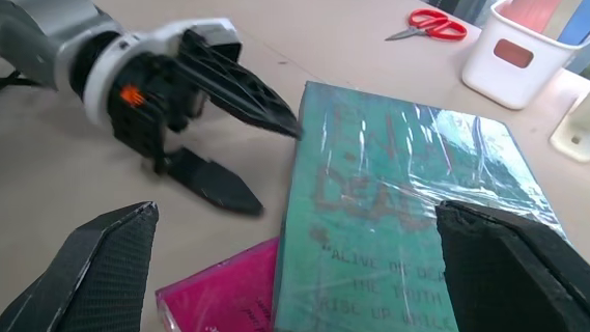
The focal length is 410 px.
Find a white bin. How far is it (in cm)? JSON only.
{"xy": [508, 83], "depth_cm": 44.2}
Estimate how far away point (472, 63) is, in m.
0.457
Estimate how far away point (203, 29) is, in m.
0.258
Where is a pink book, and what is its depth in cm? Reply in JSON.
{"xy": [216, 311], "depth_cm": 19.1}
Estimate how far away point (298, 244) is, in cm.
20.7
